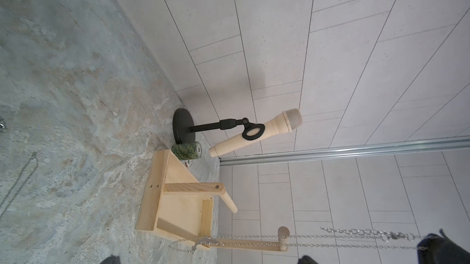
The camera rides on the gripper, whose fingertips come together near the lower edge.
(1) Please estimate how far the cream microphone @ [286, 121] lies ahead of the gripper tips along its pointing axis.
Solution: 0.340m
(2) how far is the hand from the green patterned roll @ [186, 150] at the finger tips
Solution: 0.347m
(3) For the cream microphone @ [286, 121], what's the left/right correction for the gripper?
Solution: right 0.177m
